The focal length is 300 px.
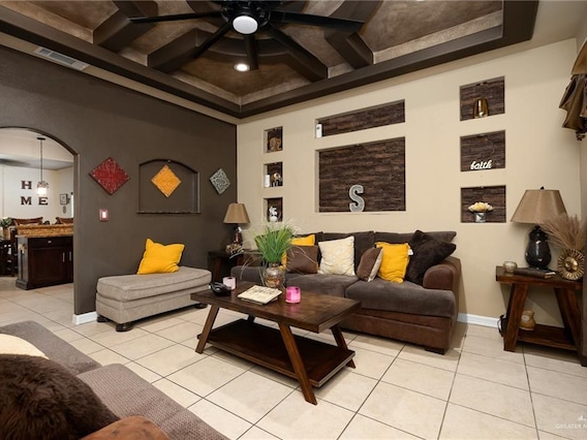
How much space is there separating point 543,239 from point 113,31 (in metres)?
4.75

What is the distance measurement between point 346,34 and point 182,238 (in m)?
3.49

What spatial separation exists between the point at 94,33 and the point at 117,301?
298 centimetres

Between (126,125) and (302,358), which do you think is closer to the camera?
(302,358)

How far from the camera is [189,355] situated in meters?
2.57

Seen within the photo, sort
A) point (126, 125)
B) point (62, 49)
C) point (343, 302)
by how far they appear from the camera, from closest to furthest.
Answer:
point (343, 302) → point (62, 49) → point (126, 125)

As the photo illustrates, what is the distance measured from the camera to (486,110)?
11.2 ft

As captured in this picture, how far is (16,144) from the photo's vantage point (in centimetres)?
673

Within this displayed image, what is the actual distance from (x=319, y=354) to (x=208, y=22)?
11.4ft

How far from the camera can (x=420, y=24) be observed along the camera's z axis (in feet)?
10.9

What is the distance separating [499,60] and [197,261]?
4697mm

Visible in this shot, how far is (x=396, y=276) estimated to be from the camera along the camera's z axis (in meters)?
3.16

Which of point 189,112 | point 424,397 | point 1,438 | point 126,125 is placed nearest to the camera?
point 1,438

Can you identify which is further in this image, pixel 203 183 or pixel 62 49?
pixel 203 183

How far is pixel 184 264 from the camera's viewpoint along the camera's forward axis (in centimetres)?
456

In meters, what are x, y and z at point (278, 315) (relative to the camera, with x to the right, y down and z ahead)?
(-0.11, 0.66, 2.07)

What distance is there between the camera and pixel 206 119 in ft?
16.1

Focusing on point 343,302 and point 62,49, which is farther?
point 62,49

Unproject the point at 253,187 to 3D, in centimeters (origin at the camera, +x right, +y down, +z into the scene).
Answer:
(-71, -58, 525)

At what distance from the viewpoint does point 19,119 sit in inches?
115

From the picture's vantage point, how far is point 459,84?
3.48 m

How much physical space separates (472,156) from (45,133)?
476 cm

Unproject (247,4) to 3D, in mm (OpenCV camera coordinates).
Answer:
(-388, -1808, 2494)
